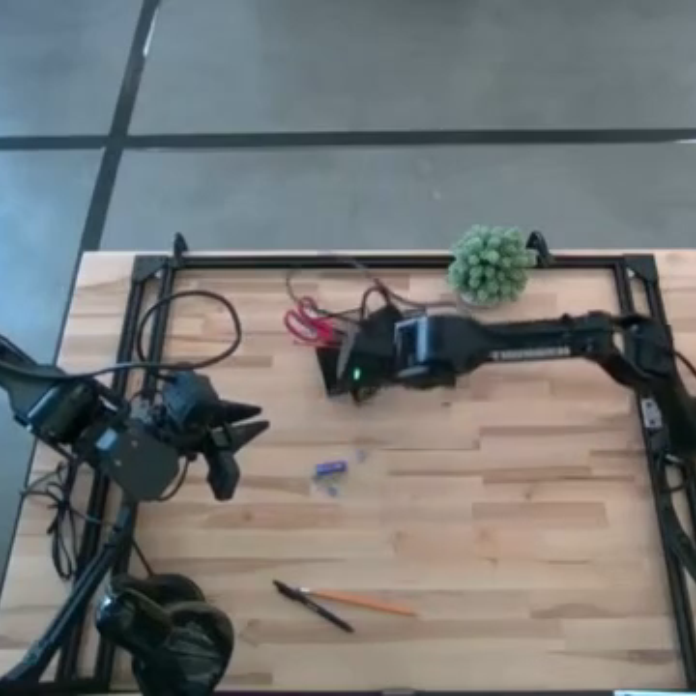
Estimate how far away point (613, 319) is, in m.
0.707
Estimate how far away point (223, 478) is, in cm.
67.7
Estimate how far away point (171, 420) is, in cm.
69.5
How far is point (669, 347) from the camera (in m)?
0.715
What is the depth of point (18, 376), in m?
0.650
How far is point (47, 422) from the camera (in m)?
0.620
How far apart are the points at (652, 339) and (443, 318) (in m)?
0.243
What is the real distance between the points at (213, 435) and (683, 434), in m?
0.654
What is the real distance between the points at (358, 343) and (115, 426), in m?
0.293
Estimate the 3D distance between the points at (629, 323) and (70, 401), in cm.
63.5
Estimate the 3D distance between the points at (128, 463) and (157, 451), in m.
0.029
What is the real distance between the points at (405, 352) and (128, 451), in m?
0.340
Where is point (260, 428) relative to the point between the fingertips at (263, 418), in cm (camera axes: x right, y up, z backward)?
-0.1, -1.0, 1.9
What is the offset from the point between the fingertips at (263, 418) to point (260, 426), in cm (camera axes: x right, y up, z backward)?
-0.1, -0.7, 2.2
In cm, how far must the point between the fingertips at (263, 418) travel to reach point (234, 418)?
3.7
